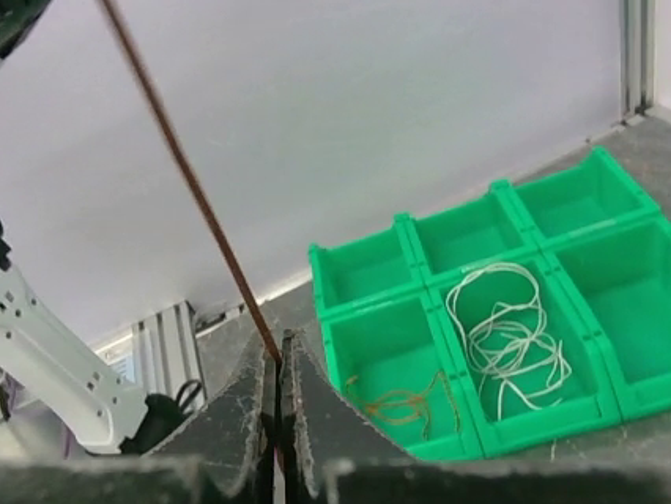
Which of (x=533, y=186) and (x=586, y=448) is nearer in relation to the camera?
(x=586, y=448)

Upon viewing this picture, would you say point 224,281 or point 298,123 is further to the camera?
point 224,281

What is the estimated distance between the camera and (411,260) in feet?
2.272

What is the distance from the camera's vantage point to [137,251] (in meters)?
0.835

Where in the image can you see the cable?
(164,129)

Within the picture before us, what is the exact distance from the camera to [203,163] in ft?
2.602

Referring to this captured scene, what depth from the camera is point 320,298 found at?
69.4cm

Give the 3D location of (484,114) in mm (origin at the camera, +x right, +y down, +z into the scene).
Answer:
(206, -191, 882)

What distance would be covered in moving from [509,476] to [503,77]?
887mm

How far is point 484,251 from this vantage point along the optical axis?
30.91 inches

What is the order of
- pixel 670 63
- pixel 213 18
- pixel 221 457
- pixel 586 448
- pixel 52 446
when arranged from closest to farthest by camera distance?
pixel 221 457
pixel 586 448
pixel 213 18
pixel 52 446
pixel 670 63

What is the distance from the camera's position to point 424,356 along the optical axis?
69.0 cm

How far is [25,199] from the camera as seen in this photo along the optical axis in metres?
0.747

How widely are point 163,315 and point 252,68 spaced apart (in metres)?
0.383

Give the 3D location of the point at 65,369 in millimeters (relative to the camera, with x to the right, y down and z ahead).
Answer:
(-227, 99, 498)

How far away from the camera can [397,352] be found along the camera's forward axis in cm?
70.0

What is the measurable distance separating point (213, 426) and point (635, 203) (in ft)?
2.161

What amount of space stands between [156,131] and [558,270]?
487mm
